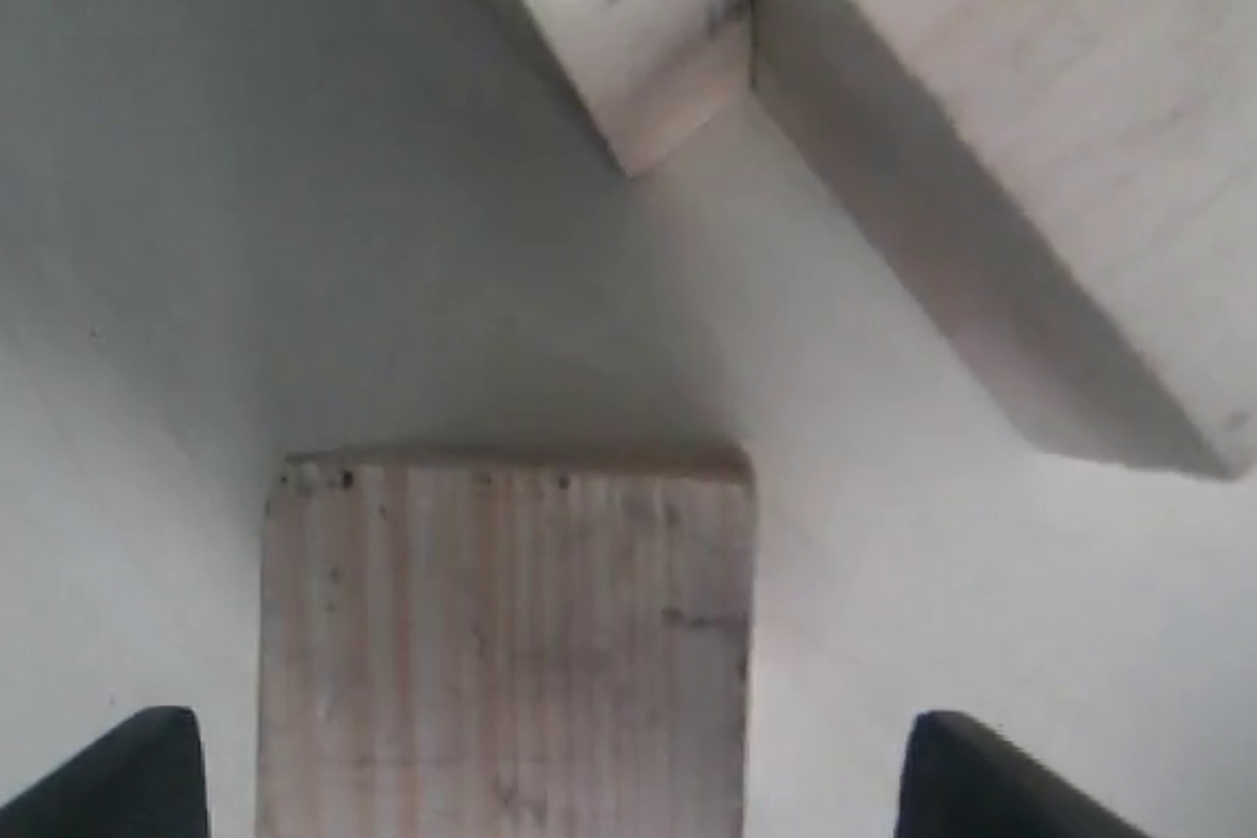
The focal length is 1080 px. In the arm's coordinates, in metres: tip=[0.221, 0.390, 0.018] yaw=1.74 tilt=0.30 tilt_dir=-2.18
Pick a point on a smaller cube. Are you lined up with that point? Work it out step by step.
Smaller cube: pixel (645, 67)
Spot straight below the gripper: (545, 774)
Offset right in the image ≈ 0.009 m
Offset up in the image ≈ 0.075 m
Image right, in the arm's axes = (cos(yaw), sin(yaw)) = (cos(1.74), sin(1.74)) = (-0.168, 0.986)
Image up, in the arm's axes = (-sin(yaw), cos(yaw)) = (-0.986, -0.168)
Move = offset right * image right + offset up * image up = 0.009 * (-0.168, 0.986) + 0.075 * (-0.986, -0.168) = (-0.075, -0.004) m
Target = tip + move = (0.221, 0.390) + (-0.075, -0.004) = (0.146, 0.386) m
Length of the move = sqrt((-0.075)^2 + (-0.004)^2) = 0.075 m
Lined up (within 0.02 m)? 0.075 >= 0.02, so no
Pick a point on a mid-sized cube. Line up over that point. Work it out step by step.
Mid-sized cube: pixel (506, 717)
Spot straight below the gripper: (545, 774)
Offset right in the image ≈ -0.001 m
Offset up in the image ≈ 0.011 m
Image right, in the arm's axes = (cos(yaw), sin(yaw)) = (cos(1.74), sin(1.74)) = (-0.168, 0.986)
Image up, in the arm's axes = (-sin(yaw), cos(yaw)) = (-0.986, -0.168)
Move = offset right * image right + offset up * image up = -0.001 * (-0.168, 0.986) + 0.011 * (-0.986, -0.168) = (-0.011, -0.003) m
Target = tip + move = (0.221, 0.390) + (-0.011, -0.003) = (0.210, 0.387) m
Length of the move = sqrt((-0.011)^2 + (-0.003)^2) = 0.011 m
Lined up already (within 0.02 m)? 0.011 < 0.02, so yes
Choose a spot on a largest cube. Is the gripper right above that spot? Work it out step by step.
Largest cube: pixel (1039, 197)
Spot straight below the gripper: (545, 774)
Offset right in the image ≈ 0.042 m
Offset up in the image ≈ 0.060 m
Image right, in the arm's axes = (cos(yaw), sin(yaw)) = (cos(1.74), sin(1.74)) = (-0.168, 0.986)
Image up, in the arm's axes = (-sin(yaw), cos(yaw)) = (-0.986, -0.168)
Move = offset right * image right + offset up * image up = 0.042 * (-0.168, 0.986) + 0.060 * (-0.986, -0.168) = (-0.066, 0.031) m
Target = tip + move = (0.221, 0.390) + (-0.066, 0.031) = (0.155, 0.421) m
Length of the move = sqrt((-0.066)^2 + 0.031^2) = 0.073 m
Lined up (within 0.02 m)? 0.073 >= 0.02, so no
